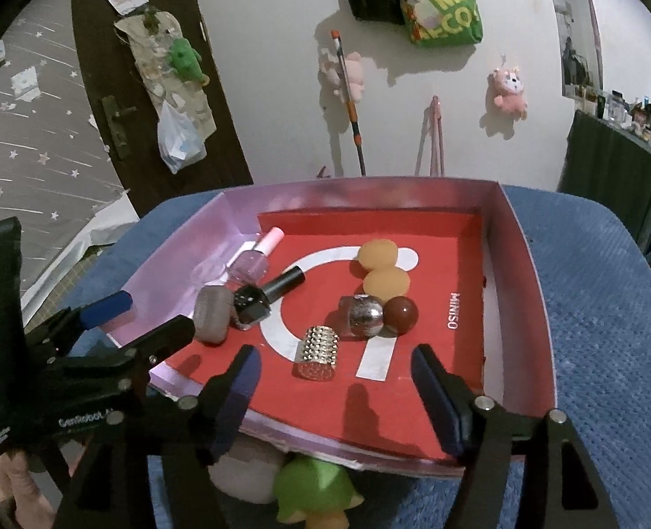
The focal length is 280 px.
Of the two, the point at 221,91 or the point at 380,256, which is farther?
the point at 221,91

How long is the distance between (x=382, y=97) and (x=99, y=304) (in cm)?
132.5

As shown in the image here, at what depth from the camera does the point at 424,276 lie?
0.23 metres

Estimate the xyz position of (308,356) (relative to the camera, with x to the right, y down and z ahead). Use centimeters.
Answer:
(-1.1, 6.0, 17.1)

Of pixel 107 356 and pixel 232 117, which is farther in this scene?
pixel 232 117

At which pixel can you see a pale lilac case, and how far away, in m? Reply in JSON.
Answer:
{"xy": [245, 473], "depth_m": 0.116}

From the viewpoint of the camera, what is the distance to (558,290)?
0.588 feet

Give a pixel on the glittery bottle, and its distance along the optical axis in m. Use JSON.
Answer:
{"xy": [364, 316], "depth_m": 0.187}

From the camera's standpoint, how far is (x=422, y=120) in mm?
1125

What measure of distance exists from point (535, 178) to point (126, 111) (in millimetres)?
1893

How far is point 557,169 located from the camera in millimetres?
1009

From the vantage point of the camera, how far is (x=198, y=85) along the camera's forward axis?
98.7 cm

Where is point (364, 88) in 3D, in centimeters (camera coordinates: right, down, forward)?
(17.4, -82.6, 108.2)

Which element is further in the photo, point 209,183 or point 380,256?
point 209,183

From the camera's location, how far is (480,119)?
102.3 centimetres

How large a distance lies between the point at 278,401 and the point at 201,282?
18.8 cm

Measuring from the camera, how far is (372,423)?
0.477ft

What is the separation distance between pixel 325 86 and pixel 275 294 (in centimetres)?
125.7

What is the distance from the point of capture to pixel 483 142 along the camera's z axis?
1092 millimetres

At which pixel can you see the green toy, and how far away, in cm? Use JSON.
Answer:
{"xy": [316, 499], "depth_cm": 9.4}
